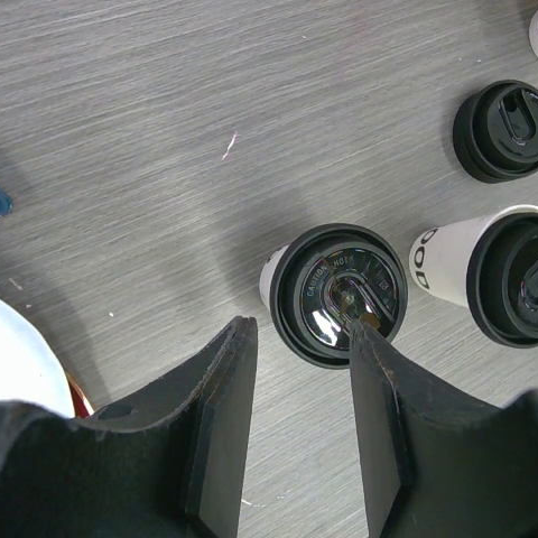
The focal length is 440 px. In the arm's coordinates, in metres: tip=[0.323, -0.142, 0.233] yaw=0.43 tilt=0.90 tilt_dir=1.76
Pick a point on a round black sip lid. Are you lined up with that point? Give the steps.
Round black sip lid: pixel (506, 123)
Spot straight below the gripper: (226, 289)
Gap right in the image ≈ 0.234 m
Gap up in the image ≈ 0.143 m
Image right, in the arm's axes = (cos(yaw), sin(yaw)) = (cos(0.43), sin(0.43)) = (0.909, 0.417)
Image up, in the arm's axes = (-sin(yaw), cos(yaw)) = (-0.417, 0.909)
Move = gap right * image right + gap up * image up = 0.234 * (0.909, 0.417) + 0.143 * (-0.417, 0.909) = (0.153, 0.228) m
New position = tip + move = (0.323, -0.142) + (0.153, 0.228) = (0.476, 0.086) m
Length of the move = sqrt(0.153^2 + 0.228^2) = 0.275 m
Lined up (within 0.02 m)? 0.275 >= 0.02, so no
